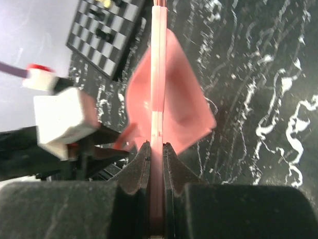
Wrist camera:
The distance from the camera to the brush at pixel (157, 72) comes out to 5 inches.
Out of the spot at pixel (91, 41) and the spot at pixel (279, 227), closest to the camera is the spot at pixel (279, 227).
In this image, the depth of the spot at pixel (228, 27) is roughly 14 inches.
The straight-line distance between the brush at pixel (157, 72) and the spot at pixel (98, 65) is 19 inches.
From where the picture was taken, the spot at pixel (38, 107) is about 7 inches away.
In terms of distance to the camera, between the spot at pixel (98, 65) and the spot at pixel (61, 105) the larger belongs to the spot at pixel (98, 65).
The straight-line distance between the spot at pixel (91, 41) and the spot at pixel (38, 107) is 19 inches.
